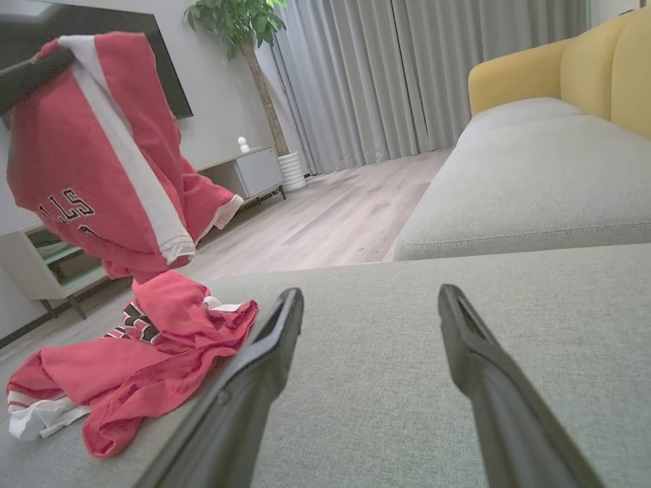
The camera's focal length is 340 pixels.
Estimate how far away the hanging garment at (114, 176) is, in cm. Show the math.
Actual size ≈ 19.5 cm
Endpoints: (40, 50), (170, 269)
Size in pixels = √((170 - 40)² + (269 - 50)²) = 255 px
Depth = focal length · actual size / size in pixels = 340 · 19.5 / 255 = 26.0 cm
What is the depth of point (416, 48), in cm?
319.2
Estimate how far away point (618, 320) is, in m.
0.242
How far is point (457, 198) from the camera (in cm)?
68.0
